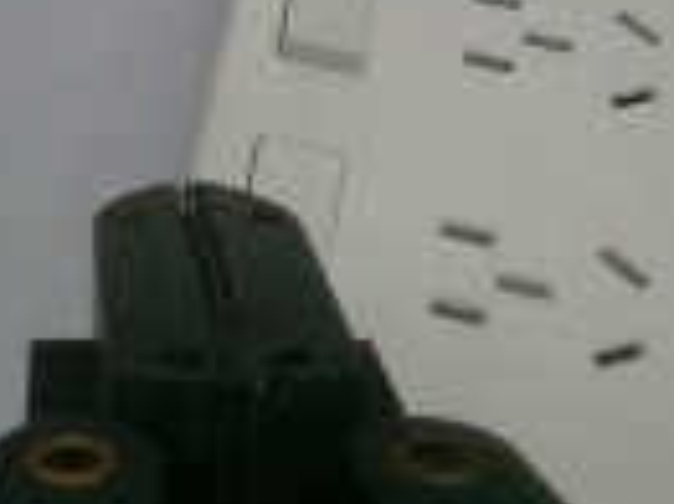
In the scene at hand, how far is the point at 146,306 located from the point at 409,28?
4.49 inches

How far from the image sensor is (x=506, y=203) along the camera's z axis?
179 millimetres

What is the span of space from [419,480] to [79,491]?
0.070 ft

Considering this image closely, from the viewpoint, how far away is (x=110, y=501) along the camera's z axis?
0.220ft

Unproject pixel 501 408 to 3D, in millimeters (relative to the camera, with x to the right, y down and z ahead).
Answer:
(22, 22, 166)

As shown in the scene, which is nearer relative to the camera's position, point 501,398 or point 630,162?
point 501,398

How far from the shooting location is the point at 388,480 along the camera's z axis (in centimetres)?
7.4

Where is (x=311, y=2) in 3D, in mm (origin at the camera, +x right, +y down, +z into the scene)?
(-5, -41, 184)

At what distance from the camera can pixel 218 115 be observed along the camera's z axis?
0.175 meters

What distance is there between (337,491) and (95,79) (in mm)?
139

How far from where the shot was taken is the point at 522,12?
0.195 m

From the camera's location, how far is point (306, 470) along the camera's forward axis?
0.081m

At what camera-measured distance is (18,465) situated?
69mm

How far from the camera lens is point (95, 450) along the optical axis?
0.072 meters

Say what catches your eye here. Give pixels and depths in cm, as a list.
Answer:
- power strip (547,115): 18.8 cm

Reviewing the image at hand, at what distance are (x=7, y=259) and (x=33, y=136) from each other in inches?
0.96
